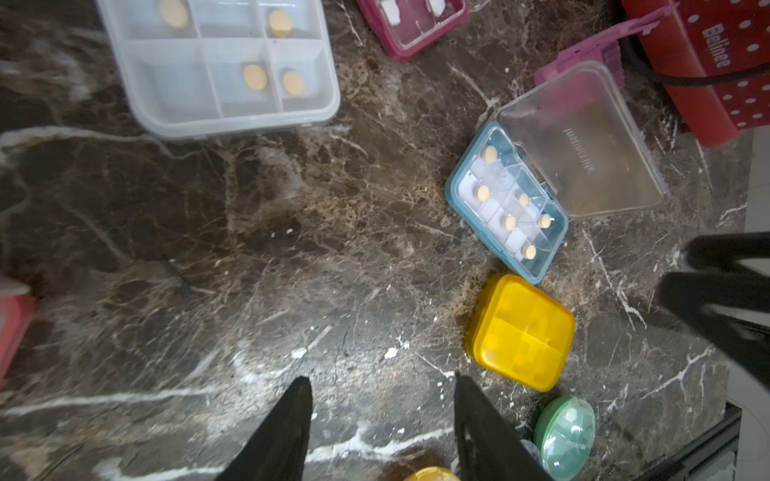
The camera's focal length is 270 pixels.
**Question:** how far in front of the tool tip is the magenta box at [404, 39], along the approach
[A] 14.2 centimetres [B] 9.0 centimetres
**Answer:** A

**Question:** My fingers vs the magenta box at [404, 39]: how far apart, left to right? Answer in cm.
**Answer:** 1.5 centimetres right

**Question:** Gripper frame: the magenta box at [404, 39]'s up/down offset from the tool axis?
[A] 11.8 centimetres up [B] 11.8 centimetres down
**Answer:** A

